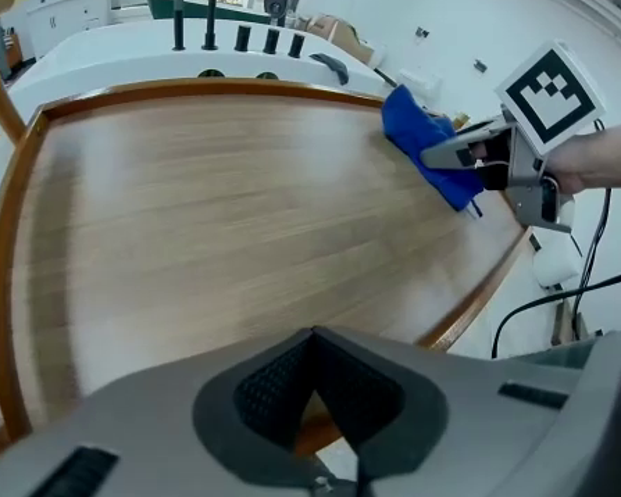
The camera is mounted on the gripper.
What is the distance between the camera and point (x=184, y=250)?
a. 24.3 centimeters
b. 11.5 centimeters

b.

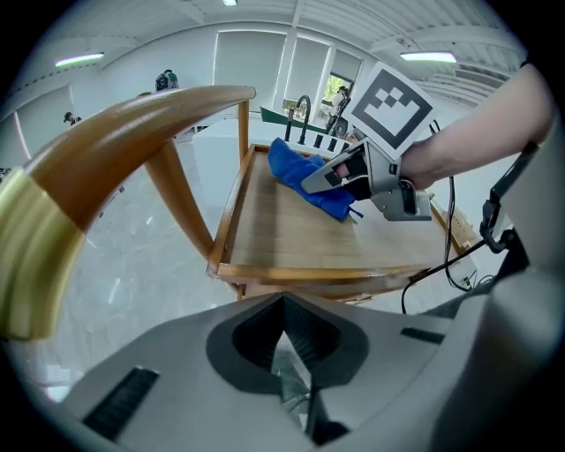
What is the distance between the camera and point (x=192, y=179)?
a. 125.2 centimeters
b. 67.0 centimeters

a.

